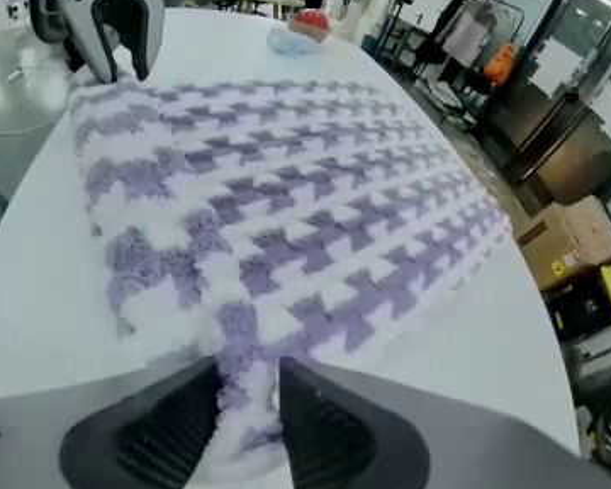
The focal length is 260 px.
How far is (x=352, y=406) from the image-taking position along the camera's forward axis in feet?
0.235

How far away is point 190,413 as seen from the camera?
80mm

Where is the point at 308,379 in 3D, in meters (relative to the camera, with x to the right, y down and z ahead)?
(0.003, 0.050, 0.092)

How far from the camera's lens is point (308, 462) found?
0.084 metres

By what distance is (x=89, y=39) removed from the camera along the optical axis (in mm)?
121

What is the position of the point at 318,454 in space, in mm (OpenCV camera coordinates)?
(8, 73, 79)

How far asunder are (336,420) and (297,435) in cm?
3.3

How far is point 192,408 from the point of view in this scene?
0.081 metres

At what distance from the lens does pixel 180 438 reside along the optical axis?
2.81 inches

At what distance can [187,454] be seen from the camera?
7.5 centimetres

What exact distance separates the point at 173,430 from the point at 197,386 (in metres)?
0.019

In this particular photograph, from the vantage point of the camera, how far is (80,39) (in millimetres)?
116

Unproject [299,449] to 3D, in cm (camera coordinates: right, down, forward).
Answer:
(0.2, 8.1, 9.0)

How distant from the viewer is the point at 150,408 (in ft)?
0.187
